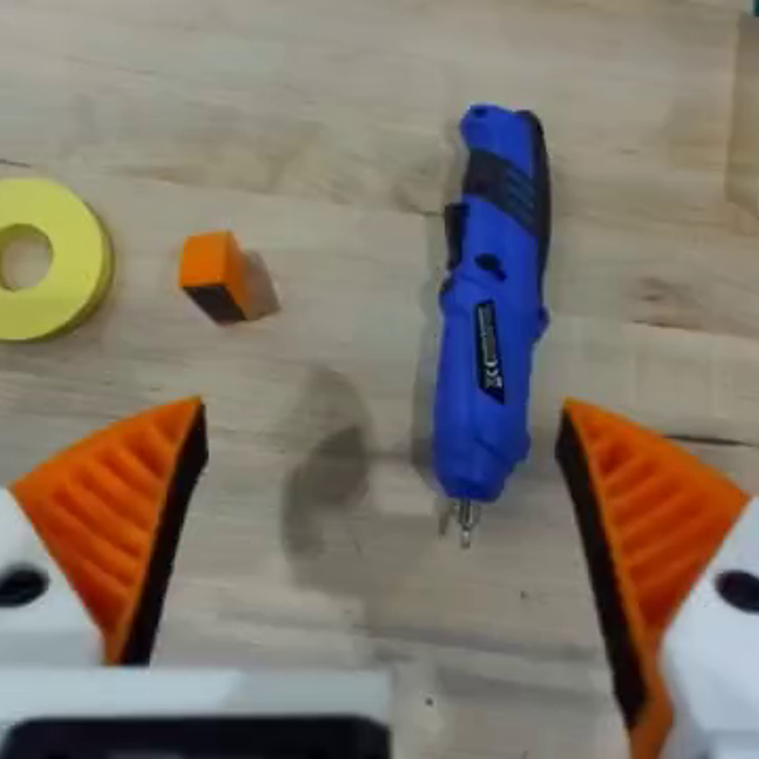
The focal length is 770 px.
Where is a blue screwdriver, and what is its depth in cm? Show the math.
Pixel: (494, 317)
Opposite edges: (484, 503), (502, 107)
Size in the image = √((502 − 484)² + (503 − 107)²) = 396 px
Actual size ≈ 20.5 cm
Distance from the camera = focal length × actual size / size in the image = 770 × 20.5 / 396 = 39.9 cm
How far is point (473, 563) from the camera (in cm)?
40.6
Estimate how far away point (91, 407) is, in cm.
41.6
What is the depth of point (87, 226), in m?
0.414
